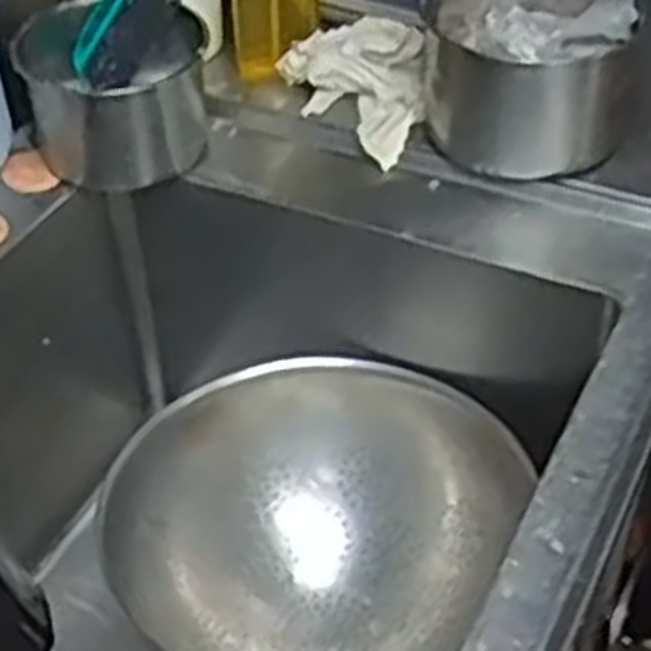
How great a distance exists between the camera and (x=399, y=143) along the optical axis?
3.799ft

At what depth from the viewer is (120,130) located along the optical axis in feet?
3.61

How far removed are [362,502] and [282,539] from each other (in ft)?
0.28

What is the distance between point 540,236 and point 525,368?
0.464ft

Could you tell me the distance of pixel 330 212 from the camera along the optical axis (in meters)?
1.10

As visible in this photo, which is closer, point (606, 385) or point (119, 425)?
point (606, 385)

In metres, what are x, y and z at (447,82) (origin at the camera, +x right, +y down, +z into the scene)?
(0.111, -0.218, 1.106)

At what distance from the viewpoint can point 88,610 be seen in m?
1.11

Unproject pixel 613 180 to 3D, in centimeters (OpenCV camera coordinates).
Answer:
(25.6, -12.9, 108.8)

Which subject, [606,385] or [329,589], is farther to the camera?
[329,589]

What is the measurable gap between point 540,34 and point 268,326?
388mm

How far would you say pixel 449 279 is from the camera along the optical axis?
43.04 inches

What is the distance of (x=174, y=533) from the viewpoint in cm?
110.2

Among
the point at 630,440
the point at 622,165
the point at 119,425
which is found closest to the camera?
the point at 630,440

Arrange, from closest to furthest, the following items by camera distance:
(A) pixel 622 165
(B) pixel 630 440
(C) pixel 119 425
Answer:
(B) pixel 630 440, (A) pixel 622 165, (C) pixel 119 425

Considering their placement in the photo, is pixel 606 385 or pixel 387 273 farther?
pixel 387 273

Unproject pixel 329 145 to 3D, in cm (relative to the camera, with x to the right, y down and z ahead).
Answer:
(0.4, -17.2, 117.3)

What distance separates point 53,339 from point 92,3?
32.5 cm

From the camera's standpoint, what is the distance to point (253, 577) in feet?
3.71

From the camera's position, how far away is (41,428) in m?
1.23

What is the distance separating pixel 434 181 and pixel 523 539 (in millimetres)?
409

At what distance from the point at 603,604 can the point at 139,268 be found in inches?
24.48

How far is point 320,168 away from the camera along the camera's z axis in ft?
3.81
